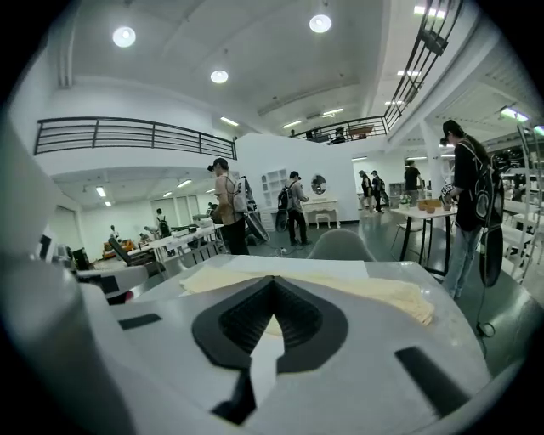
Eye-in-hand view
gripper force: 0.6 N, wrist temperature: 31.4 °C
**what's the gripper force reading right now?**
the gripper force is 0.6 N.

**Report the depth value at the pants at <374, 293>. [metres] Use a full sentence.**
The distance between the camera and the pants at <374, 293> comes out to 0.30 m.

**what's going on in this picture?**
a wide-angle gripper camera looks over a table with a yellowish cloth on it, in a big white room where several people stand around among tables and equipment.

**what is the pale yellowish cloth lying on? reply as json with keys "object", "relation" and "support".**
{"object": "pale yellowish cloth", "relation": "on", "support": "table"}

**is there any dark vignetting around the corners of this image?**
yes, dark corners

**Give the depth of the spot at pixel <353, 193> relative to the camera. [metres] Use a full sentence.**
In this image, the depth of the spot at pixel <353, 193> is roughly 3.25 m.

